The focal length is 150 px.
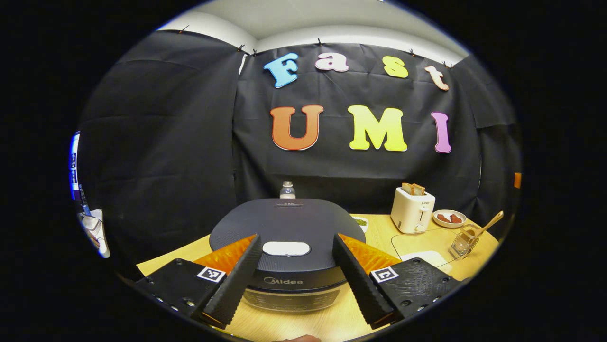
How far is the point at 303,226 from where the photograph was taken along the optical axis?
18.8 centimetres

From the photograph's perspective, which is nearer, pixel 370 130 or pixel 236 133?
pixel 370 130

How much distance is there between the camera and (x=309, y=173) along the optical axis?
0.76 meters

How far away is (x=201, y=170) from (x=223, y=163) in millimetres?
147

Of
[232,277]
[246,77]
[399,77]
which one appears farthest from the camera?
[246,77]

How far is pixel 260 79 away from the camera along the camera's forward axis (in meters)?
0.82

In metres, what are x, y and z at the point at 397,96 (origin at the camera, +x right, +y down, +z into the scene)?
(0.544, -0.493, 0.631)

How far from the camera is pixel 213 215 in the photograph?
73.6 cm

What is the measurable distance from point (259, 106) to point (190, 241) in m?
0.99

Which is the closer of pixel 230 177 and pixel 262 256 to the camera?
pixel 262 256

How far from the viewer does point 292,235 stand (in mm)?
165

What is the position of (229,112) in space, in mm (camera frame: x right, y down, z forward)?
(-449, -418, 795)

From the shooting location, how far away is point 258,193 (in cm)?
86.3

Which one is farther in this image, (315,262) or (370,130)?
(370,130)

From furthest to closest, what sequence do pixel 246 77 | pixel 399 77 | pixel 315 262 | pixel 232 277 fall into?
pixel 246 77 → pixel 399 77 → pixel 315 262 → pixel 232 277

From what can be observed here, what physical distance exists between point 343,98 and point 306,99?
8.24 inches

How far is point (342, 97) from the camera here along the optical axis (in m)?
0.71

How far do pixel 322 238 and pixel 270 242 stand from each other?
0.06m

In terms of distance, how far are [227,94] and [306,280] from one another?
104.5cm

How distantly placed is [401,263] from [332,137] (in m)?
0.72

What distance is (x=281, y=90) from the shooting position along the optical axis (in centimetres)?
79.4

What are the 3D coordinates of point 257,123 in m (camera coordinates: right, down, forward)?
(-0.259, -0.321, 0.814)

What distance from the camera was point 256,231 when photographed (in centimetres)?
17.1
